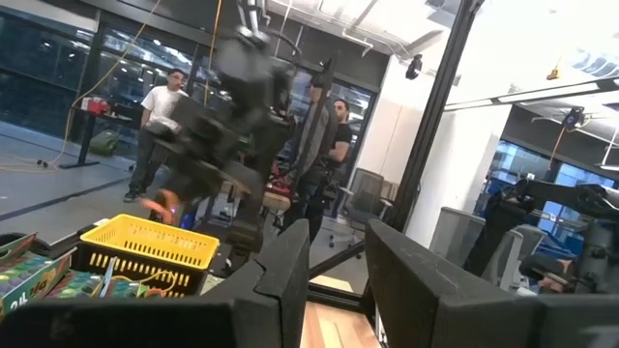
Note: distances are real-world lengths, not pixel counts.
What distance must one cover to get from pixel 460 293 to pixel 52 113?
16.140ft

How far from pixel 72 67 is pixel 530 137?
6086 mm

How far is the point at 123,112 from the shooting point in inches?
147.15

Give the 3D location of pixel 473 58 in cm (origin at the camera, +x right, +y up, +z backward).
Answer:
(183.5, 134.3, -352.1)

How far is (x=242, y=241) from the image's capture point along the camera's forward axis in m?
0.752

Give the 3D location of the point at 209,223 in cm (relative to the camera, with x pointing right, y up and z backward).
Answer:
(-86.6, -39.7, -266.1)

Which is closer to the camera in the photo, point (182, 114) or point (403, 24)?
point (182, 114)

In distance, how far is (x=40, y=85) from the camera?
3.699 metres

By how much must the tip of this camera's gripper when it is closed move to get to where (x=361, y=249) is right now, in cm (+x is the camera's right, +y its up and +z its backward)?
(12.0, -17.1, -70.7)

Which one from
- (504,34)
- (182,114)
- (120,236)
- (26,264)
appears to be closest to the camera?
(26,264)

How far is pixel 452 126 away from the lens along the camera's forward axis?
12.641 ft

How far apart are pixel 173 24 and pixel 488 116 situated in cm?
402.9

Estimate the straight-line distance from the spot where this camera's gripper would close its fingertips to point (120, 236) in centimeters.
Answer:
46.4

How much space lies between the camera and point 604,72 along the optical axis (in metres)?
2.716

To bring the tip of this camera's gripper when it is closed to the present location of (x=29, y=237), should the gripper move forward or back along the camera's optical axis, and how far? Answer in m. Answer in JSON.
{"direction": "forward", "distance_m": 0.124}

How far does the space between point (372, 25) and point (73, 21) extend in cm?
364.4

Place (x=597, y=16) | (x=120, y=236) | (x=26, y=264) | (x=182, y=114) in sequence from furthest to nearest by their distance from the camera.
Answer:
1. (x=597, y=16)
2. (x=120, y=236)
3. (x=182, y=114)
4. (x=26, y=264)

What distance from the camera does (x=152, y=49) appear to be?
3.930m

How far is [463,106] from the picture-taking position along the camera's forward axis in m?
3.758

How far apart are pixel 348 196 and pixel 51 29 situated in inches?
159.68

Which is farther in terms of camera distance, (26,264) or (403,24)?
(403,24)

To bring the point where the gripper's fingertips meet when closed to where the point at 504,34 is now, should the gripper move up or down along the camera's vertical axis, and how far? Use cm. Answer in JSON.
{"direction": "up", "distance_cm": 143.1}

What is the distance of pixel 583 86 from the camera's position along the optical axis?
2.585 metres

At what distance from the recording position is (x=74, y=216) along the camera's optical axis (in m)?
2.687

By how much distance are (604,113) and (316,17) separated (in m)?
3.695

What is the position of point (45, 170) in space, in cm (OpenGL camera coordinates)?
(-296.2, 7.2, -345.9)
